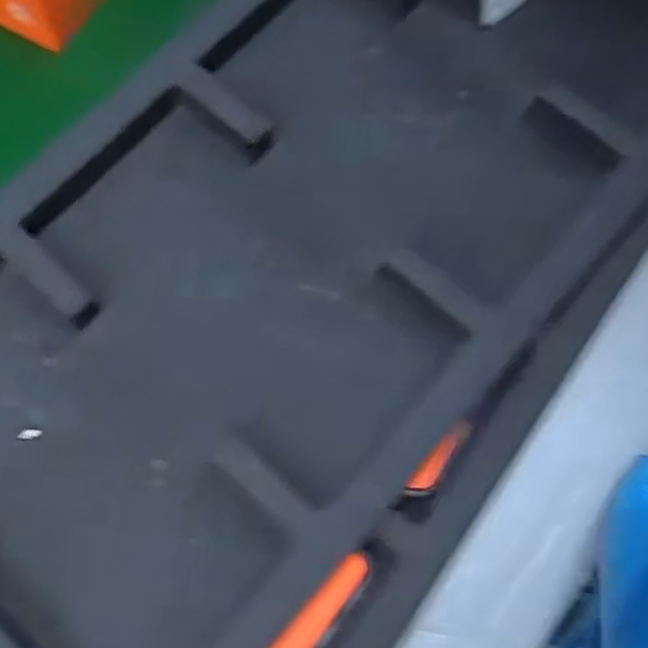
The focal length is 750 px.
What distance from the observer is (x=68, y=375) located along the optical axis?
1.066 ft

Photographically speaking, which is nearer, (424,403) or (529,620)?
(424,403)

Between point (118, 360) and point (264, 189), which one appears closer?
point (118, 360)

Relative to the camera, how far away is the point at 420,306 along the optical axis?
34.1 cm

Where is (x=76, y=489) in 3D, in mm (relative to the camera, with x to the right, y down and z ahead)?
(-107, 71, 315)

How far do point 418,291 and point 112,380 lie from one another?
0.142 metres

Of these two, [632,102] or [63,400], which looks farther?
[632,102]

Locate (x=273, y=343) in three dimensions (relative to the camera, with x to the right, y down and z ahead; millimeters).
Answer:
(-23, 8, 339)

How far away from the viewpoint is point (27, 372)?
325mm

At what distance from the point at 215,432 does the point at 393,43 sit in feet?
0.716

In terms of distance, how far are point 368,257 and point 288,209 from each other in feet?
0.147

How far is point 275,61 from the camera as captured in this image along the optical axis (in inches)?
14.57

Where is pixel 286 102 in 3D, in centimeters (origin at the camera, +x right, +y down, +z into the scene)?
(-1.8, -10.8, 36.4)

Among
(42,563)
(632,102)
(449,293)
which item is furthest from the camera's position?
(632,102)

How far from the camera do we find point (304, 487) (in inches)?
12.15

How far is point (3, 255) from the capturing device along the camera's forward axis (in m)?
0.320

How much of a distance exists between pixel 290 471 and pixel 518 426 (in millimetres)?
108

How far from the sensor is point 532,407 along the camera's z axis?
0.351 meters

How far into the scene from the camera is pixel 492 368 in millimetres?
332

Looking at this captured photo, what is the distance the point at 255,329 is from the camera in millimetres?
341

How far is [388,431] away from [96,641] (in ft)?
0.481

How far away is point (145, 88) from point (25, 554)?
21.8 centimetres

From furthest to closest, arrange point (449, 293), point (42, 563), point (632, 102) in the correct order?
point (632, 102) → point (449, 293) → point (42, 563)
